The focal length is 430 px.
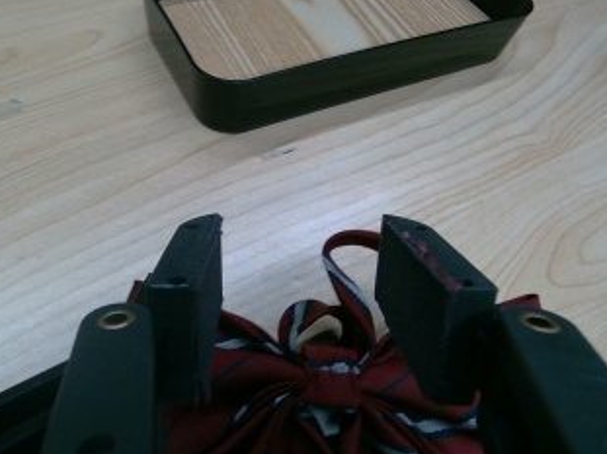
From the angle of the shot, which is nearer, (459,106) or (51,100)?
(51,100)

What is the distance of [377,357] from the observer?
0.395ft

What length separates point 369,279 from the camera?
0.555 feet

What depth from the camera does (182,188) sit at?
17.3 centimetres

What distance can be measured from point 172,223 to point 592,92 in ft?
0.831

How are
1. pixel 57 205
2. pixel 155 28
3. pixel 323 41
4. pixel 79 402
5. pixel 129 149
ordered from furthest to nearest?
1. pixel 323 41
2. pixel 155 28
3. pixel 129 149
4. pixel 57 205
5. pixel 79 402

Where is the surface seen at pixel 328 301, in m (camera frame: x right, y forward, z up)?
(0.009, 0.160, -0.028)

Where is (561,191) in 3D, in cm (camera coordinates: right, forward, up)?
(12.2, 21.5, 1.7)

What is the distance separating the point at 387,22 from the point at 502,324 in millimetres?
223

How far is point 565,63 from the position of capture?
276 mm

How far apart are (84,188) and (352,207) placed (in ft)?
0.366

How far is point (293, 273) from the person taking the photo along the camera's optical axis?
16.3 cm

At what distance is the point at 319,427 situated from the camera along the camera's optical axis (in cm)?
11.5

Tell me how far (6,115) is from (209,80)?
0.093 metres

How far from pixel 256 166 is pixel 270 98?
0.030 meters

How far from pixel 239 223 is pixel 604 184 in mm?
183

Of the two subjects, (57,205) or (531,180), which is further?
(531,180)

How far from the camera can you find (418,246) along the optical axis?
8.9 cm

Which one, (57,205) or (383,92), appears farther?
(383,92)

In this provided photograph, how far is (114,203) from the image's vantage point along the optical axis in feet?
0.535

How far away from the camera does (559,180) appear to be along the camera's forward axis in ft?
0.719

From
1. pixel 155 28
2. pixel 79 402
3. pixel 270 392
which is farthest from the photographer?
pixel 155 28

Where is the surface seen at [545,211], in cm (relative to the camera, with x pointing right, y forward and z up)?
(11.1, 20.6, 0.7)
